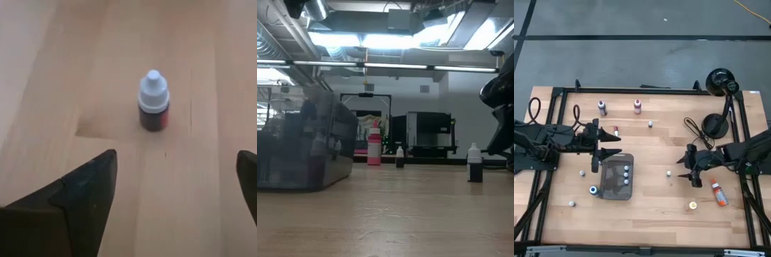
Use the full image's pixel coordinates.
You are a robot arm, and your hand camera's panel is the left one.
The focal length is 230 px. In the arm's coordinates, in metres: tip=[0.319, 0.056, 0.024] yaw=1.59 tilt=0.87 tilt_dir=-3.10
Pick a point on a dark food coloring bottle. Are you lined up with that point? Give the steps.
Dark food coloring bottle: pixel (153, 101)
Where the gripper would land if it went straight down: (172, 187)
Offset right in the picture ≈ -0.011 m
Offset up in the picture ≈ 0.034 m
Picture right, in the arm's axes = (cos(yaw), sin(yaw)) = (cos(1.59), sin(1.59)) = (-0.019, 1.000)
Picture up, in the arm's axes = (-sin(yaw), cos(yaw)) = (-1.000, -0.019)
Move = offset right * picture right + offset up * picture up = -0.011 * (-0.019, 1.000) + 0.034 * (-1.000, -0.019) = (-0.034, -0.012) m
Target = tip + move = (0.319, 0.056) + (-0.034, -0.012) = (0.285, 0.044) m
Distance to move = sqrt((-0.034)^2 + (-0.012)^2) = 0.036 m
Lined up (within 0.02 m)? 0.036 >= 0.02, so no
